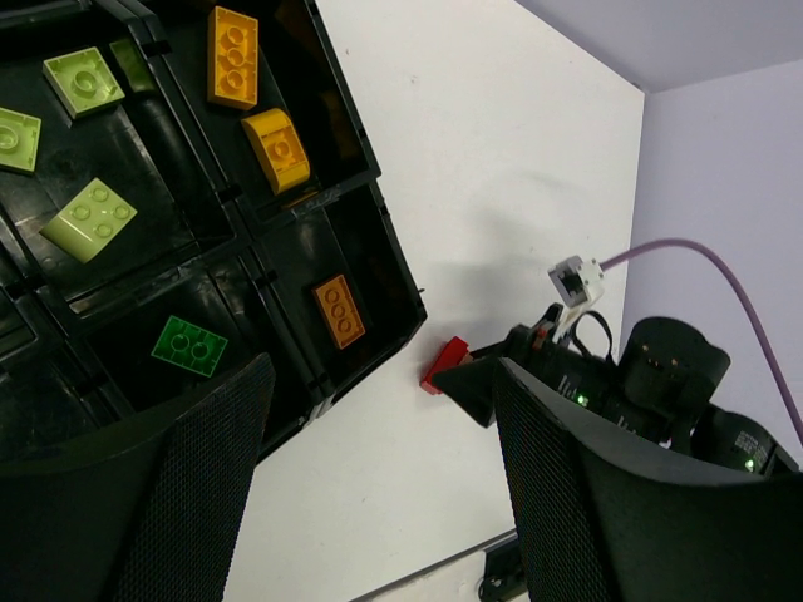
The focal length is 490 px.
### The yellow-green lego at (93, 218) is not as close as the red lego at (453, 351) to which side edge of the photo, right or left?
right

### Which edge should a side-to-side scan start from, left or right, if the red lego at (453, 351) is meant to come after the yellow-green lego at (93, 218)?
left

